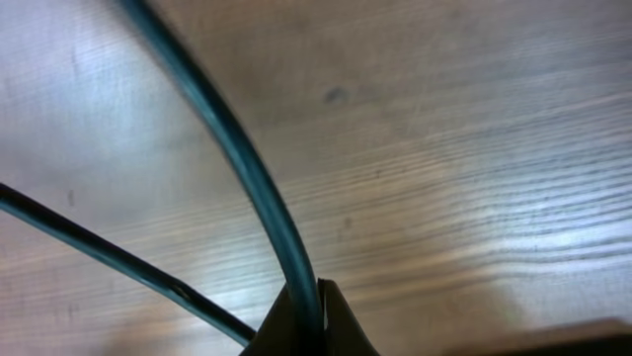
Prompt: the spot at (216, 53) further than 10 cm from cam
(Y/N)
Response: Y

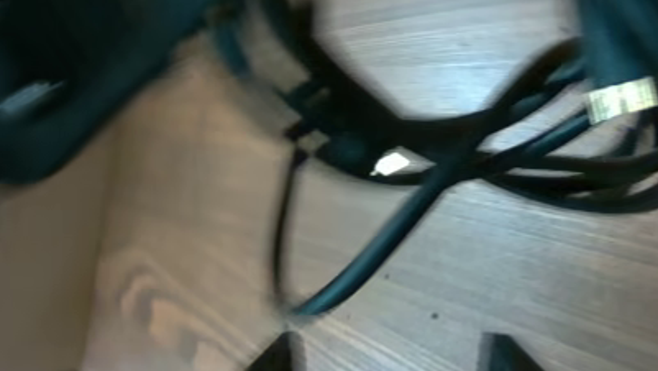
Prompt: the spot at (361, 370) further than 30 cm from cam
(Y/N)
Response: Y

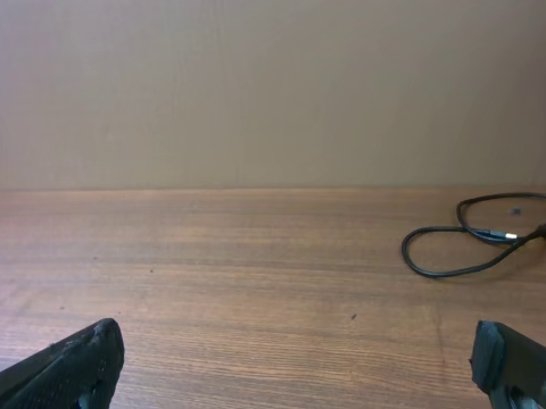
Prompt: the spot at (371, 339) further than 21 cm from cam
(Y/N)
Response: Y

